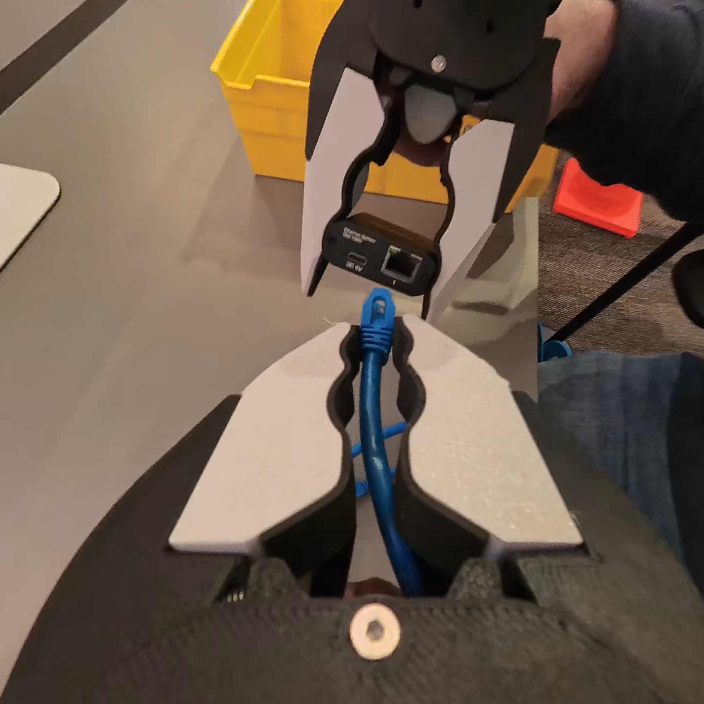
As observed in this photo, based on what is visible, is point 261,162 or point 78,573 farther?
point 261,162

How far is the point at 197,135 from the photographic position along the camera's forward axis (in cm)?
44.2

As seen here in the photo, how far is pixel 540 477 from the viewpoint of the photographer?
7.0 cm

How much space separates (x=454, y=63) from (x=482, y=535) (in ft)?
0.582

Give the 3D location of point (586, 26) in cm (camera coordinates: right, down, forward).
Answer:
(12.1, -16.5, 19.7)

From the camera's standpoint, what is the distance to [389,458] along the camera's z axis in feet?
0.927

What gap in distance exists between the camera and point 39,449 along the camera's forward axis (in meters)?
0.283

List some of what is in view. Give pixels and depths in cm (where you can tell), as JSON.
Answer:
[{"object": "yellow bin", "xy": [283, 87], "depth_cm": 32.0}, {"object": "blue ethernet cord", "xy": [374, 399]}, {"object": "switch", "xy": [378, 259], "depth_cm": 18.6}, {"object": "grey table", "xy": [108, 317], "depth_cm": 33.3}]

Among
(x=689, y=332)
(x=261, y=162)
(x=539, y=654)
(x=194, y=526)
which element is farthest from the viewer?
(x=689, y=332)

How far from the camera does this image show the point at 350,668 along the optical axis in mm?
46

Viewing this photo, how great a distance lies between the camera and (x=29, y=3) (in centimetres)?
55.3

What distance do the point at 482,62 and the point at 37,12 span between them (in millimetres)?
672

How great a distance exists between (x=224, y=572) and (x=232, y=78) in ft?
1.307

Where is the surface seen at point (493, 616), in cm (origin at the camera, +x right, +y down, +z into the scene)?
(1.8, 3.4, 4.9)

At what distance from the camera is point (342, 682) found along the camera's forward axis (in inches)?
1.75

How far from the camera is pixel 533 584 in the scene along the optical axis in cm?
5.5

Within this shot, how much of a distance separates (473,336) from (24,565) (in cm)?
33.9

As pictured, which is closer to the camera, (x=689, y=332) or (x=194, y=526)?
(x=194, y=526)
